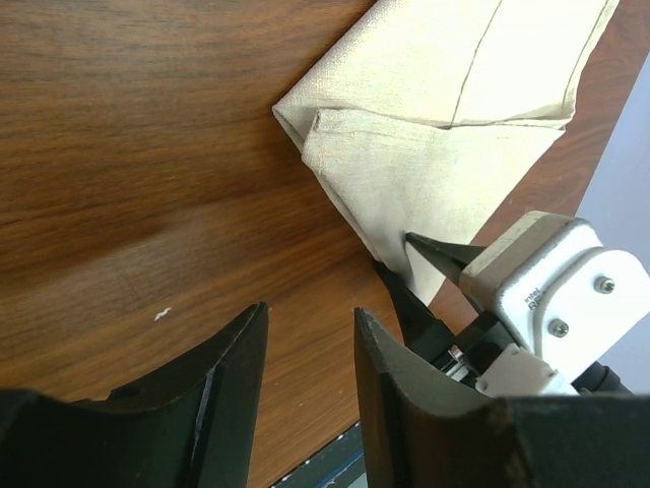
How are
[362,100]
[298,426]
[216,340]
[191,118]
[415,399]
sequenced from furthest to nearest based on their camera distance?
[298,426]
[362,100]
[191,118]
[216,340]
[415,399]

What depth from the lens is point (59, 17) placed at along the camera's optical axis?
117 millimetres

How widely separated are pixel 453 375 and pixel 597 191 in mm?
614

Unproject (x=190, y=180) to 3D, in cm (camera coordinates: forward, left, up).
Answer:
(16.7, 6.0, 2.8)

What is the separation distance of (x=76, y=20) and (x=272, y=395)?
0.242 metres

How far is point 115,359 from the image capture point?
0.596 feet

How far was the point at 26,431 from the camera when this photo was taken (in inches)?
1.36

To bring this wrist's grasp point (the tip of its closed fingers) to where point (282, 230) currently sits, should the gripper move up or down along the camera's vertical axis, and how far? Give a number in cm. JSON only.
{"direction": "up", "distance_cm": 3.4}

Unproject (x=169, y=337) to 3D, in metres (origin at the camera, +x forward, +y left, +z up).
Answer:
(0.197, 0.081, -0.045)

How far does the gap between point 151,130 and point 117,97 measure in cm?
1.6

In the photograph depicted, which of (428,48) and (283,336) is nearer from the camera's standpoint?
(428,48)

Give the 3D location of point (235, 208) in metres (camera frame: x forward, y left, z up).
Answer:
(0.189, 0.046, 0.018)

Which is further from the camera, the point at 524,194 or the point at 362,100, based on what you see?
the point at 524,194

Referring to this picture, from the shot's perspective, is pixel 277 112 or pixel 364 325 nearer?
pixel 364 325

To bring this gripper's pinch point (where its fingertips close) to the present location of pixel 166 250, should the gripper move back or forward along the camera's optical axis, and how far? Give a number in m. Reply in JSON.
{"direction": "forward", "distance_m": 0.026}

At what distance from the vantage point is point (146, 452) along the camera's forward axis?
5.2 cm

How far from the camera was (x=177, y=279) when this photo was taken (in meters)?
0.185

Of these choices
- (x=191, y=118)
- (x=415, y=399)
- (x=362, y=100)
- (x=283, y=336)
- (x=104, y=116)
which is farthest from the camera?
(x=283, y=336)

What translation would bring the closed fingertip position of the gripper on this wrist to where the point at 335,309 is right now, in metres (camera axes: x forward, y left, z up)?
(0.138, -0.011, -0.020)

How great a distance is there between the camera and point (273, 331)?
25.0 cm

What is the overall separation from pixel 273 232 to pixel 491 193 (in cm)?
21.6

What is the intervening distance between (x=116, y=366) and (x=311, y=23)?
179 mm

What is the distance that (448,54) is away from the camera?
0.237m

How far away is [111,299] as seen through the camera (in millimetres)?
167

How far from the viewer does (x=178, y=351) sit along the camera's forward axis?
0.205 meters

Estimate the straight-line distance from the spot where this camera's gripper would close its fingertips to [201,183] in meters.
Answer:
0.075

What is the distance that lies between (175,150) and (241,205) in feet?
0.140
